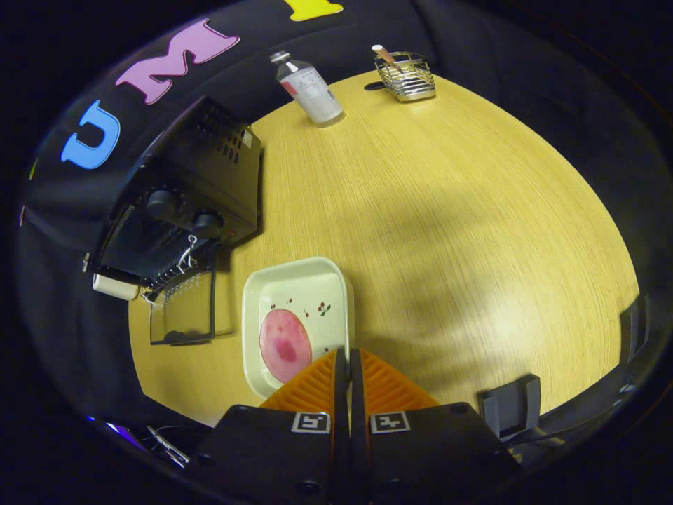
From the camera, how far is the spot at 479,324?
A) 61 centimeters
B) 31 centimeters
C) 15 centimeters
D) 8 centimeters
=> C) 15 centimeters
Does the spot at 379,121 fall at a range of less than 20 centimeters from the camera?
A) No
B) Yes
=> A) No
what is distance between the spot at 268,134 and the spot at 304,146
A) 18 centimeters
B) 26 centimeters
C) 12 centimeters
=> A) 18 centimeters
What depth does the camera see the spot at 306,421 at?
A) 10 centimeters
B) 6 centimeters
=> B) 6 centimeters
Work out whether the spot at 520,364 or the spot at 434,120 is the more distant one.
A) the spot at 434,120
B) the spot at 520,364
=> A) the spot at 434,120
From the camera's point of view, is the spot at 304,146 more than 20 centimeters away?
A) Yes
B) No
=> A) Yes
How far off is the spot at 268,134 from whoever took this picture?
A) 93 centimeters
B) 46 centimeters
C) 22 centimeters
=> B) 46 centimeters
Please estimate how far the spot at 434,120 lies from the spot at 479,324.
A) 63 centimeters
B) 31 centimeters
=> B) 31 centimeters
